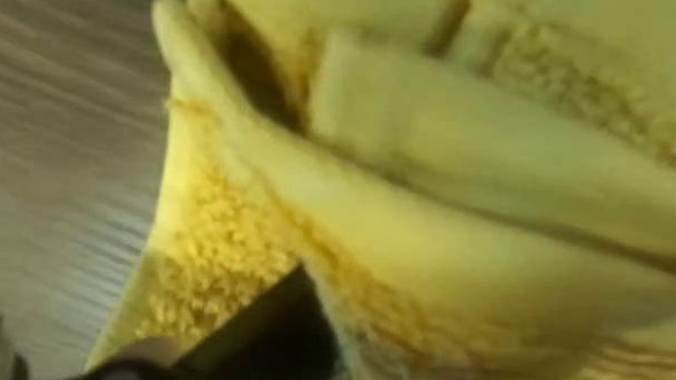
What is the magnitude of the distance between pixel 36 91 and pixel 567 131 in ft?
0.278

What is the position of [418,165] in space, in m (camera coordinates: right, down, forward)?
(0.012, -0.004, 0.124)

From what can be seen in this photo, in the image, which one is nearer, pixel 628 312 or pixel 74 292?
pixel 628 312

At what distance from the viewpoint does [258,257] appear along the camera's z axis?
0.138 meters

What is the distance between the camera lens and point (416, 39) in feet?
0.379

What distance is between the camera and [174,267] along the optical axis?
14.3cm

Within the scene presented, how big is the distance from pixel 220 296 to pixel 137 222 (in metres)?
0.020

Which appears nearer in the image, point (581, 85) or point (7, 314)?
point (581, 85)

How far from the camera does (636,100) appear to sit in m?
0.113

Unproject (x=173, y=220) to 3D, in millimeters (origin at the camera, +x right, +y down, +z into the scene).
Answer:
(-27, 5, 140)

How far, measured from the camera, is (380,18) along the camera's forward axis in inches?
4.51

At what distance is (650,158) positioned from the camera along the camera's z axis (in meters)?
0.117

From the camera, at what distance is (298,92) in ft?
0.407

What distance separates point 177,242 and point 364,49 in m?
0.049

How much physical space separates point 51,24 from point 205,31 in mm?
26

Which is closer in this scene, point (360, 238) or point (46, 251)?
point (360, 238)

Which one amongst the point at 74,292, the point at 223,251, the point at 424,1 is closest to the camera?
the point at 424,1

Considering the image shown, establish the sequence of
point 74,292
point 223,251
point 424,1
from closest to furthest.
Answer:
point 424,1, point 223,251, point 74,292

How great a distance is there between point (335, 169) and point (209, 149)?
2.1 centimetres

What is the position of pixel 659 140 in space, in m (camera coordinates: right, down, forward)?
(0.046, -0.007, 0.116)

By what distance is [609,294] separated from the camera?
0.414 feet

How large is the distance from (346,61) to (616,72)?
38mm

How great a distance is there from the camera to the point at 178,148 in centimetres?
13.4
